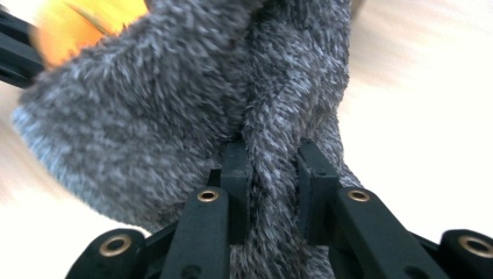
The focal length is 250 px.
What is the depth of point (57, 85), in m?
0.078
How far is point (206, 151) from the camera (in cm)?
9.4
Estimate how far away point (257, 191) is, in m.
0.084
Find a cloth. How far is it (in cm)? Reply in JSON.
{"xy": [270, 157], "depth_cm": 8.4}
